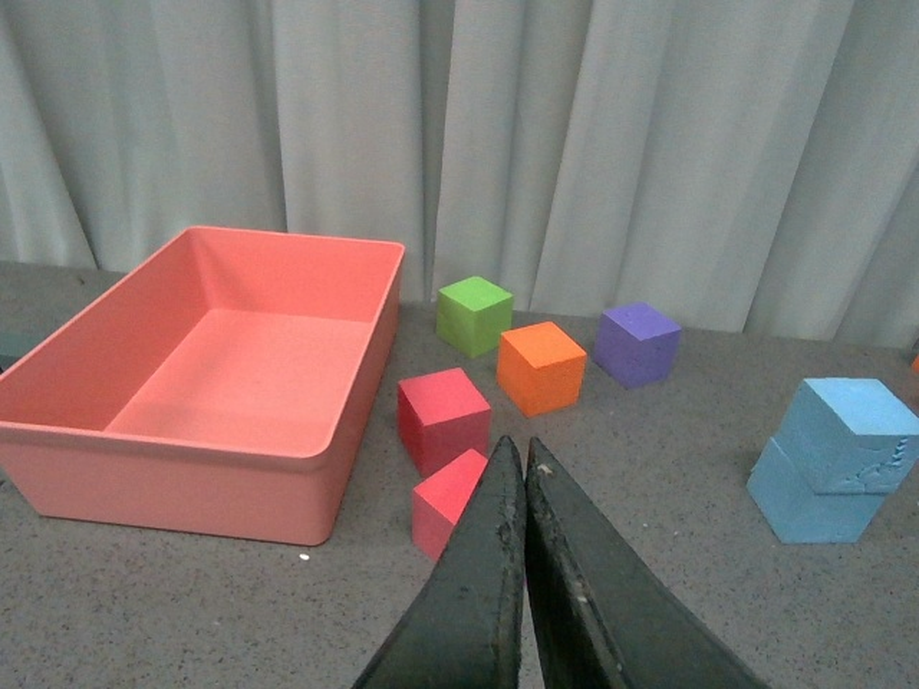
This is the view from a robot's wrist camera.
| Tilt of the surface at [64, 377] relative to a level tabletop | 89° |
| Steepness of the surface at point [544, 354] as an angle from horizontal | 5° |
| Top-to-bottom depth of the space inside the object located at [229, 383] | 10.2 cm |
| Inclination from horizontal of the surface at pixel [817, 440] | 90° |
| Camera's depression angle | 32° |
